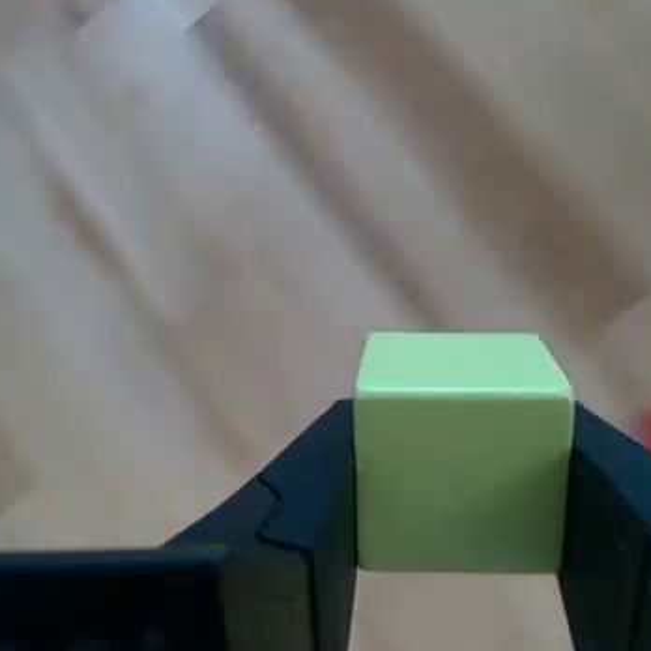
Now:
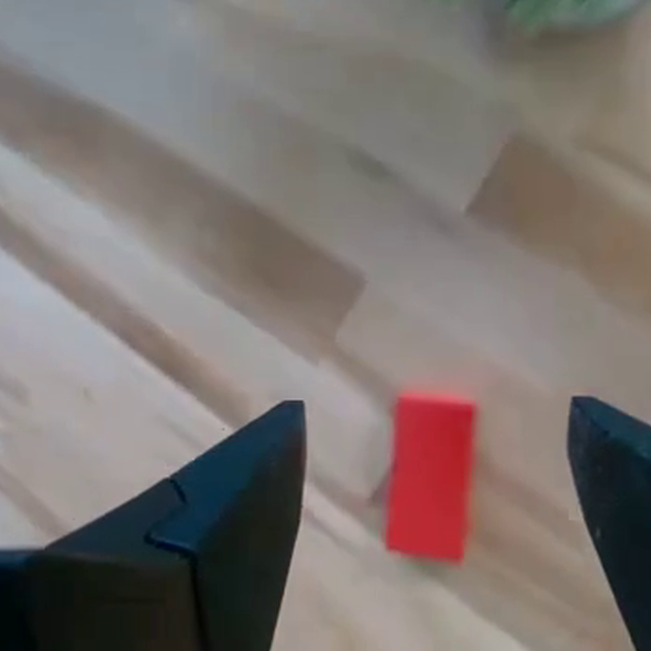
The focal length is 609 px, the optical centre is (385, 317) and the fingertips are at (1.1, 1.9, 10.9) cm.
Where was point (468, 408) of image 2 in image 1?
out of view
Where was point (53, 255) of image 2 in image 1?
[313, 149]
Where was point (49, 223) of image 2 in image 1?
[320, 115]
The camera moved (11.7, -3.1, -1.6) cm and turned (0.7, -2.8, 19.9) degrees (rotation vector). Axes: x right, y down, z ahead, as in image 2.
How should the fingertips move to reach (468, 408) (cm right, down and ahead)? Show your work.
Same point in image 1: out of view, so can't triangulate
Depth ≈ 22.7 cm
Right of the camera = (x - centre x) · depth / focal length = (468 - 385) · 22.7 / 609 = 3.1 cm
Down from the camera = (y - centre y) · depth / focal length = (408 - 317) · 22.7 / 609 = 3.4 cm
Offset = (right, down, depth) - fingertips = (3.1, 3.4, 22.7) - (1.1, 1.9, 10.9) = (2.0, 1.5, 11.8) cm
Between the fingers? no
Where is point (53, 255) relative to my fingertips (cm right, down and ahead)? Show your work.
Same point in image 1: (313, 149)
Lens distortion: small
Corrected for the turn = (313, 149) rotated by (-0.7, 2.8, -19.9) degrees = (292, 187)
Disparity in x = 292 - 53 = 239 px
Pixels from centre = 292 - 385 = -93 px
Depth = (focal length · move right - pixels from centre · move ahead) / disparity = (609 · 11.7 - (-93) · (-1.6)) / 239 = (7125.3 - 148.8) / 239 = 6976.5 / 239 = 29.2 cm
Right of the camera ≈ -16.1 cm
Down from the camera ≈ -3.0 cm
Offset = (right, down, depth) - fingertips = (-16.1, -3.0, 29.2) - (1.1, 1.9, 10.9) = (-17.2, -4.9, 18.3) cm
Between the fingers? no
